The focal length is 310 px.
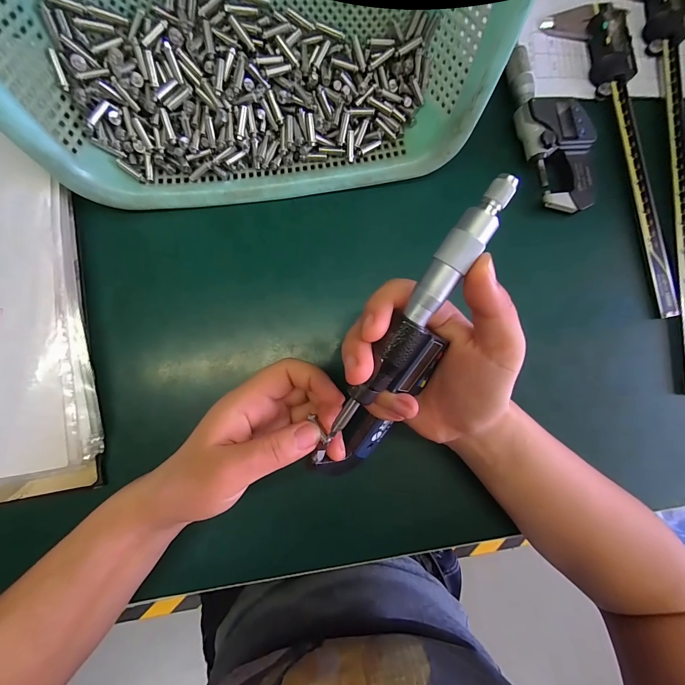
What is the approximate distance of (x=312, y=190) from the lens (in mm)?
254

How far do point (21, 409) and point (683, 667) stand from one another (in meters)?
0.436

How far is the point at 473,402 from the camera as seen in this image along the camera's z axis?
0.570ft

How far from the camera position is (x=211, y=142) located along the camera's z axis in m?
0.232

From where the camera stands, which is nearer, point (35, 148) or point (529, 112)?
point (35, 148)

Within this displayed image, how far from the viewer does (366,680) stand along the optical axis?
0.178 m

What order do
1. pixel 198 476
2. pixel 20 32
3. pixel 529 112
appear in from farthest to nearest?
1. pixel 529 112
2. pixel 20 32
3. pixel 198 476

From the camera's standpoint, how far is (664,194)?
0.271m

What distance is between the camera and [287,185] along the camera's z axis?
0.819 ft

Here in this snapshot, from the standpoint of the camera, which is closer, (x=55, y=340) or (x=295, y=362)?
(x=295, y=362)

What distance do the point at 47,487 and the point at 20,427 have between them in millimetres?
48

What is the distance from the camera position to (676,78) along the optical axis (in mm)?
273

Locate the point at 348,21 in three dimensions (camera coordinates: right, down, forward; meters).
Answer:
(0.004, -0.221, 0.217)

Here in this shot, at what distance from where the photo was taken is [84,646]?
0.188 m

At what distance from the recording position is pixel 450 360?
180 millimetres

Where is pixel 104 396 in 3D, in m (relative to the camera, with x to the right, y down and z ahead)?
(-0.174, 0.039, 0.230)

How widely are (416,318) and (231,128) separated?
200mm

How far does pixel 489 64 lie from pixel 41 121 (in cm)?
27.7

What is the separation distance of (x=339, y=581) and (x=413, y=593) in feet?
0.230

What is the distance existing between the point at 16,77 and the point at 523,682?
4.167 feet

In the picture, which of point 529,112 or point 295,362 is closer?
point 295,362

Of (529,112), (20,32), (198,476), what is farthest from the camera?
(529,112)

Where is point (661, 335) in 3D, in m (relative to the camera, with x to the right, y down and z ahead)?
(0.273, -0.006, 0.270)
